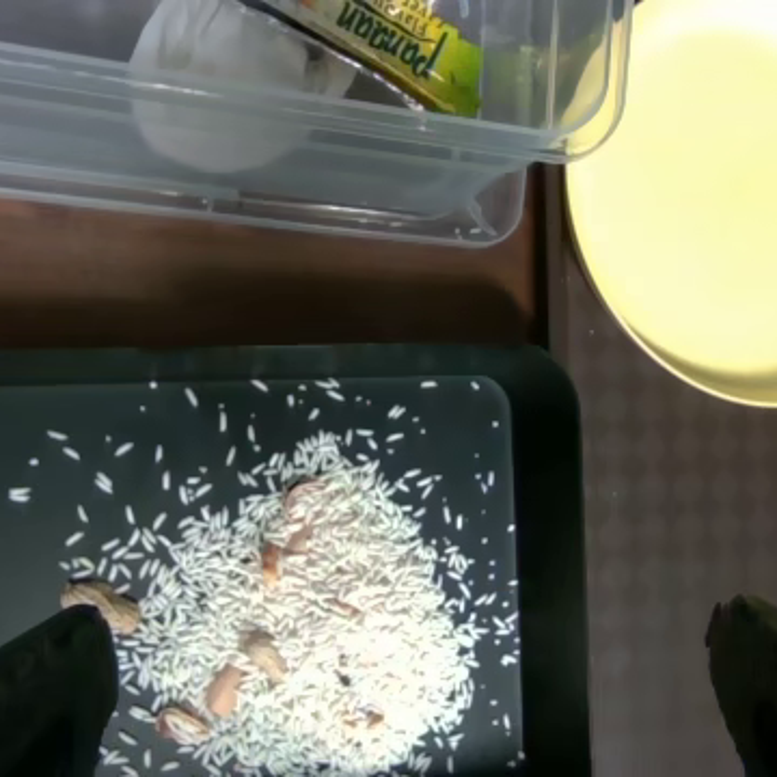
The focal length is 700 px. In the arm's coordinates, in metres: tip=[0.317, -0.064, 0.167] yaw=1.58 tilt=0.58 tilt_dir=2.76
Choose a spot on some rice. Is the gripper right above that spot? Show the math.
Rice: at (305, 583)
Going straight down, the gripper lands at: (290, 511)
Gap right in the picture ≈ 0.006 m
Gap up in the picture ≈ -0.027 m
Picture right, in the arm's axes = (cos(yaw), sin(yaw)) = (cos(1.58), sin(1.58)) = (-0.009, 1.000)
Picture up, in the arm's axes = (-sin(yaw), cos(yaw)) = (-1.000, -0.009)
Move = gap right * picture right + gap up * picture up = 0.006 * (-0.009, 1.000) + (-0.027) * (-1.000, -0.009) = (0.027, 0.006) m
Goal = tip + move = (0.317, -0.064) + (0.027, 0.006) = (0.344, -0.058) m
Length of the move = sqrt(0.027^2 + 0.006^2) = 0.028 m
Lined up (within 0.02 m)? 0.028 >= 0.02, so no
